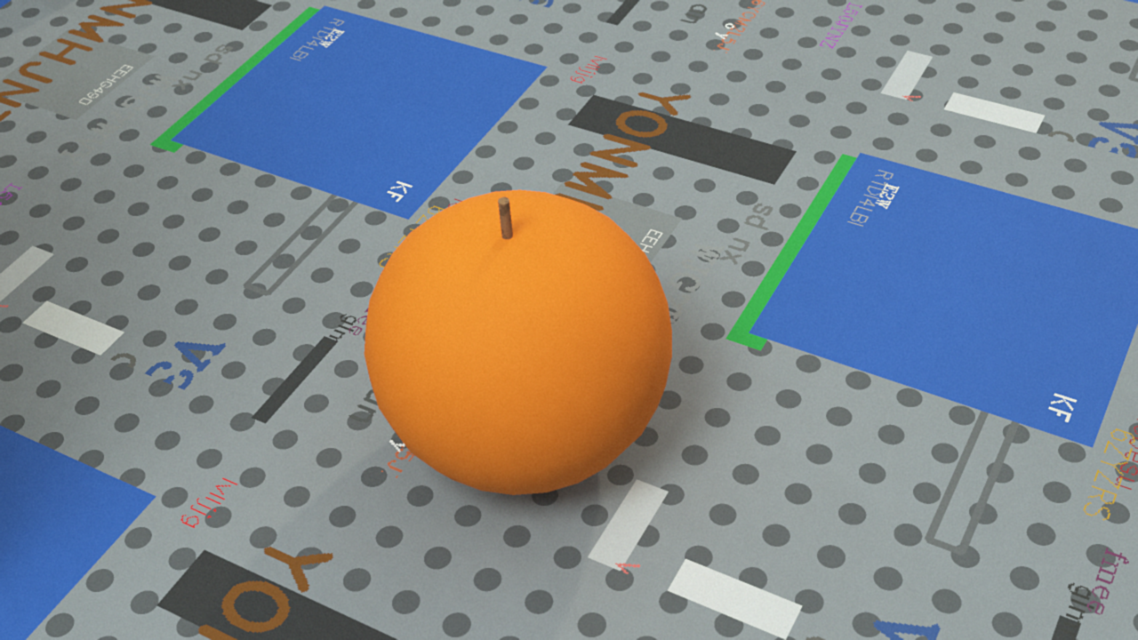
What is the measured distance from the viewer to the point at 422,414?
0.31m

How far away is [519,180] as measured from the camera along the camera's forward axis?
43.2cm

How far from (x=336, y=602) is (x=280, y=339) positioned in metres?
0.09

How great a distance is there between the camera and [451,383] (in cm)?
30.5

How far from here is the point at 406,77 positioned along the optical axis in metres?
0.47

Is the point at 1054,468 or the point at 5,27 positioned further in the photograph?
the point at 5,27

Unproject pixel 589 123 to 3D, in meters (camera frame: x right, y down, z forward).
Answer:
(0.007, -0.062, 0.450)

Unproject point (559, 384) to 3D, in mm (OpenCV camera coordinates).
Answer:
(-2, 14, 303)

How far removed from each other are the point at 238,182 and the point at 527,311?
16.9 centimetres

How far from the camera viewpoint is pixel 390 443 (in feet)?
1.18

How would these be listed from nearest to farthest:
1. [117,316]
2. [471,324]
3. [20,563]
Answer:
[471,324] → [20,563] → [117,316]

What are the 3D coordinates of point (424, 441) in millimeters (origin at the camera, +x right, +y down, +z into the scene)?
(-32, 27, 316)

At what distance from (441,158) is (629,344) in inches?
5.94

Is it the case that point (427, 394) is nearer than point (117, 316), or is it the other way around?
point (427, 394)

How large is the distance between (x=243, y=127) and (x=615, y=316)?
0.20 meters

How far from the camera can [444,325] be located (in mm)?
305

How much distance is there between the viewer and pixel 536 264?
12.12 inches

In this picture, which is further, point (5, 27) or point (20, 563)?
point (5, 27)

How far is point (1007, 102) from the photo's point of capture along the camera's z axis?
0.45 m

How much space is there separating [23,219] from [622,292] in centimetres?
21.4

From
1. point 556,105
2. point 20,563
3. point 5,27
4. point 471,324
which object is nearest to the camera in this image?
point 471,324

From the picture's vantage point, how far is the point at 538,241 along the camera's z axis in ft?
1.02
